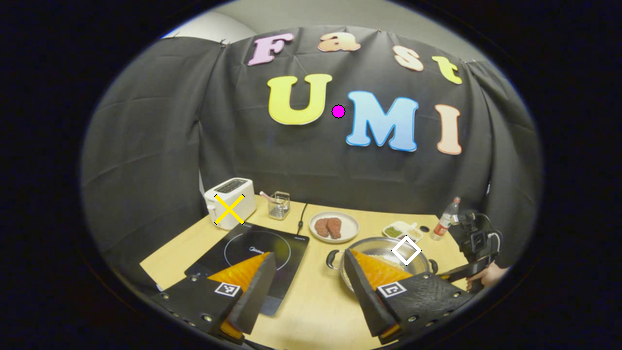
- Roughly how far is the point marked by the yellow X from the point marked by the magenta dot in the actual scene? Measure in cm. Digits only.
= 69.8
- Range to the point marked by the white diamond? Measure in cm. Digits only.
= 42.0
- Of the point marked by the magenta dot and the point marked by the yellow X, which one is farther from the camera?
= point marked by the magenta dot
